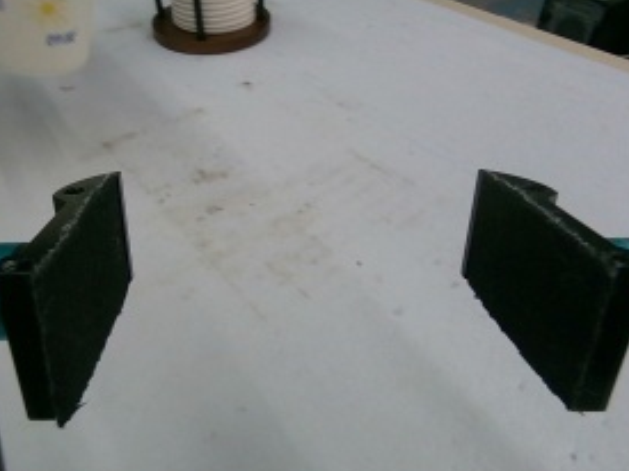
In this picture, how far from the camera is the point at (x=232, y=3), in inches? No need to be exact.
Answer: Roughly 16 inches from the viewpoint.
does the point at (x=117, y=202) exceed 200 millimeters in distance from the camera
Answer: nope
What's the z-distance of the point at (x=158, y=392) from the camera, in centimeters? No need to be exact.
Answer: Depth: 19 centimeters.
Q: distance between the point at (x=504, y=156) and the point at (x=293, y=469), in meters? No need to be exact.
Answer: The distance is about 0.23 meters.
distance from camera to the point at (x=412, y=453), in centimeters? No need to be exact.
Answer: 18 centimeters or so.
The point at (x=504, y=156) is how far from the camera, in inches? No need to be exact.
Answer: 12 inches or so.
